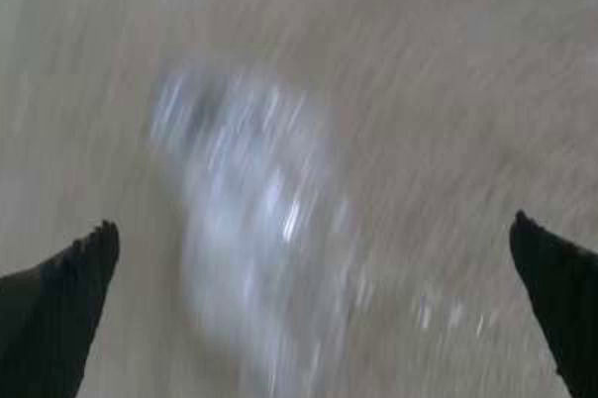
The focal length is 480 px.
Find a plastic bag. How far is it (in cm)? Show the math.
Pixel: (243, 145)
Edge pixels: (183, 248), (349, 215)
Size in pixels = √((349 - 183)² + (248 - 215)²) = 169 px
Actual size ≈ 9.3 cm
Distance from the camera = focal length · actual size / size in pixels = 480 · 9.3 / 169 = 26.4 cm
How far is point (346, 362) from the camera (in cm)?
24.8
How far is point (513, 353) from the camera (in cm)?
23.0
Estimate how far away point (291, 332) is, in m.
0.255
